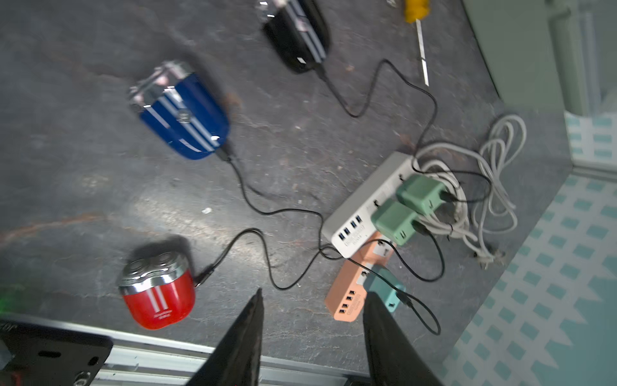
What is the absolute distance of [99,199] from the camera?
19.2cm

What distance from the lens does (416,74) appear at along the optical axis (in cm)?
29.5

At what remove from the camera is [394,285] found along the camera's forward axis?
285 millimetres

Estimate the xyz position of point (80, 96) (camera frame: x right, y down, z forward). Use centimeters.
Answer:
(-18.1, -6.6, 16.9)

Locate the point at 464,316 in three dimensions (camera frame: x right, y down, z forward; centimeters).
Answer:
(41.0, 32.3, 57.7)

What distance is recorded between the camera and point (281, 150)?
0.808 ft

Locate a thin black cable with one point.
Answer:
[251,230]

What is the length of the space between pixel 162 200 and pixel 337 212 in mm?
203

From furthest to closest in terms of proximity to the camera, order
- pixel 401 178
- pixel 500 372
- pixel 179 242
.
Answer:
pixel 500 372 > pixel 401 178 > pixel 179 242

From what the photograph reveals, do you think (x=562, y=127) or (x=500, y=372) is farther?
(x=500, y=372)

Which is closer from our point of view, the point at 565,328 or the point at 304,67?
the point at 304,67

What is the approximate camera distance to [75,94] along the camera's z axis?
0.549ft

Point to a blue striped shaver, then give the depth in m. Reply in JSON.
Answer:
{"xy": [187, 121], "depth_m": 0.173}

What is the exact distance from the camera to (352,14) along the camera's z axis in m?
0.24

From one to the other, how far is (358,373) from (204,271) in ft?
1.30

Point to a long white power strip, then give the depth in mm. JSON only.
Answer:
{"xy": [354, 214], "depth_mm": 279}

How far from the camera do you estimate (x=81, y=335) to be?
0.722 ft

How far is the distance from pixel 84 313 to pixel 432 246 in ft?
1.67

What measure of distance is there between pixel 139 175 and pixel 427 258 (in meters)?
0.47

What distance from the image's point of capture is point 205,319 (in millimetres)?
266

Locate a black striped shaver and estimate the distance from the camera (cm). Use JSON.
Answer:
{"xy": [300, 41], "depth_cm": 19.2}
